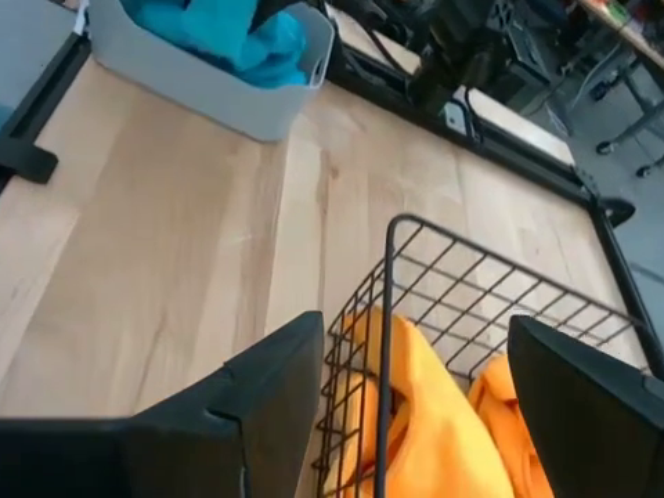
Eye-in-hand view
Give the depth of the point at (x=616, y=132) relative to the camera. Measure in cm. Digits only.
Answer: 358.5
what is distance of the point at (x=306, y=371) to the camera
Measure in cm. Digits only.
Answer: 8.8
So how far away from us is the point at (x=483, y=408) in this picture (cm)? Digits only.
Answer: 34.2
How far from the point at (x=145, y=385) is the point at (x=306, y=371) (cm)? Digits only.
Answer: 23.2
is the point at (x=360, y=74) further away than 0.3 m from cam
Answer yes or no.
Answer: yes
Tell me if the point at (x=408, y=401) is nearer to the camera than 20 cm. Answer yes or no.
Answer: no
